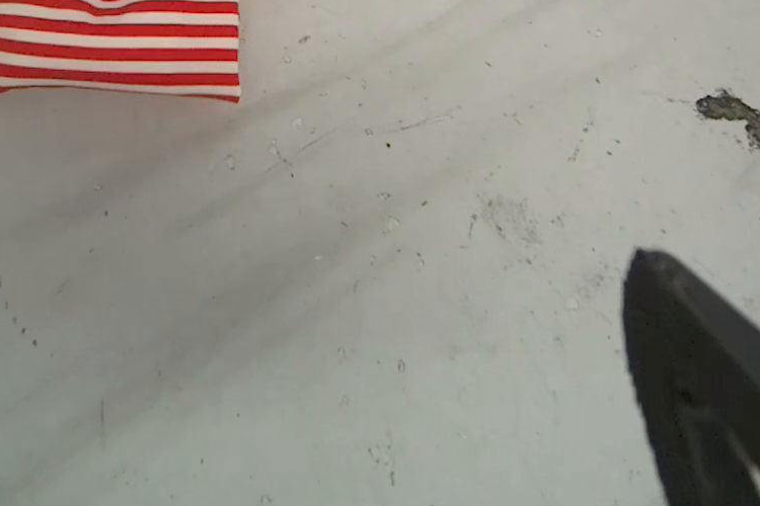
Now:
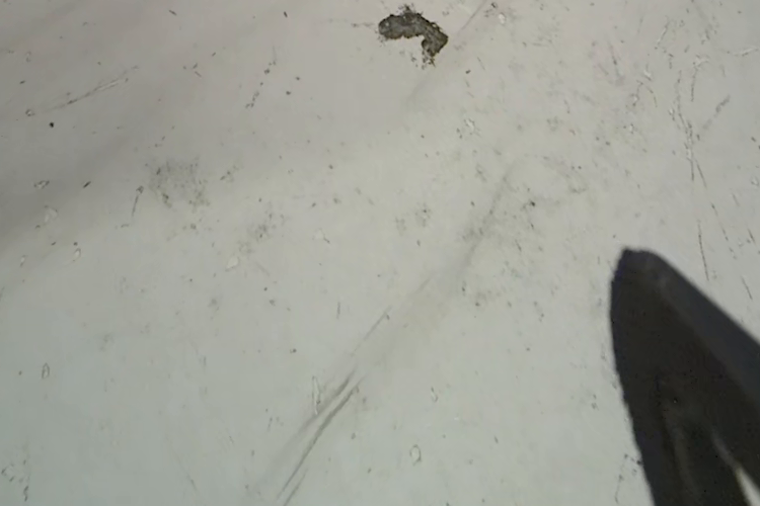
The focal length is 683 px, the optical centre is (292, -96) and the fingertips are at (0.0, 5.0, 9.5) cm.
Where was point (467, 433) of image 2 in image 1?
out of view
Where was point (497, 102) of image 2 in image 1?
out of view
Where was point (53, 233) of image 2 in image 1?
[397, 241]
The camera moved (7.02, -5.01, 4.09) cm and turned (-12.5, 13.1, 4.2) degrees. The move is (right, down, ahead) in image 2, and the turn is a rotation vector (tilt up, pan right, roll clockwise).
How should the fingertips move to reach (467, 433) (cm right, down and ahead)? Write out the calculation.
Same point in image 1: out of view, so can't triangulate
Depth by eye ≈ 23.6 cm
Right of the camera ≈ 6.0 cm
Down from the camera ≈ 17.2 cm
Offset = (right, down, depth) − fingertips = (6.0, 17.2, 23.6) − (0.0, 5.0, 9.5) = (6.0, 12.2, 14.1) cm
Would closing now pinch that exact spot? no
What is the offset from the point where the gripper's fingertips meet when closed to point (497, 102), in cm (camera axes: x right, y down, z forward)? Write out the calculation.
Same point in image 1: out of view, so can't triangulate
Depth by eye ≈ 29.9 cm
Right of the camera ≈ 9.0 cm
Down from the camera ≈ 8.2 cm
Offset = (right, down, depth) − fingertips = (9.0, 8.2, 29.9) − (0.0, 5.0, 9.5) = (9.0, 3.2, 20.4) cm
Would closing now pinch that exact spot? no
